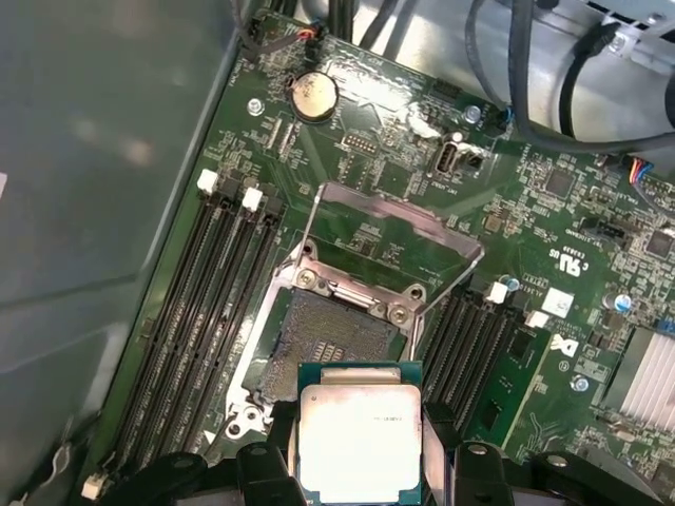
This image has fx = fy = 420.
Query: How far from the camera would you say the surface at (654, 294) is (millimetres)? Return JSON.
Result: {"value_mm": 205}
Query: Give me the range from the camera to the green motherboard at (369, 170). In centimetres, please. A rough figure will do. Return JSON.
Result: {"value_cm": 20}
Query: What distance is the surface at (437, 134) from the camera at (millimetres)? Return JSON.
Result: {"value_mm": 197}
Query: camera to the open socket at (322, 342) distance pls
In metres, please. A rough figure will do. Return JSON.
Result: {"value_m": 0.20}
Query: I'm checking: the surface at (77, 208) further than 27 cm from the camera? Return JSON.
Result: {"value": false}
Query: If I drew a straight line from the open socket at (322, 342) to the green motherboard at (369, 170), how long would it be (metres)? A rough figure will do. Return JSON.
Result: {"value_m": 0.08}
